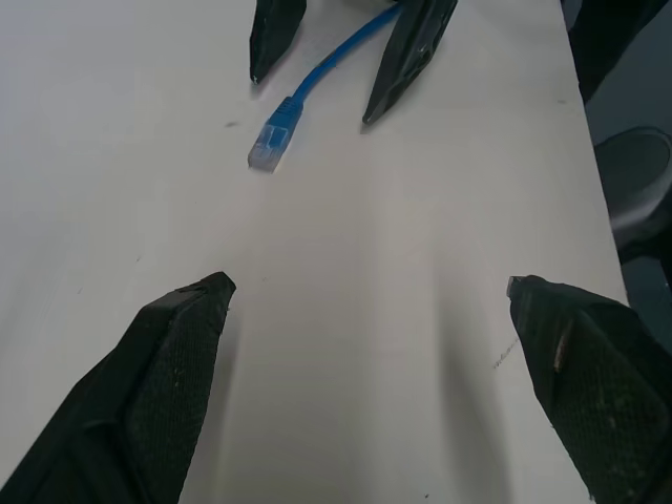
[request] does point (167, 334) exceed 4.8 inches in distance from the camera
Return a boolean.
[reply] False
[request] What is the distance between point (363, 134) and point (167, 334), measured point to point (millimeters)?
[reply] Looks like 138 millimeters.
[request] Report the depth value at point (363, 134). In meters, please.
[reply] Roughly 0.184 meters from the viewpoint.
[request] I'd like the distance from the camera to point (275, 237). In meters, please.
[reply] Looks like 0.160 meters.
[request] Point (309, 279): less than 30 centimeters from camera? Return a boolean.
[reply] True
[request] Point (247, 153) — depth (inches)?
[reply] Its depth is about 7.1 inches.
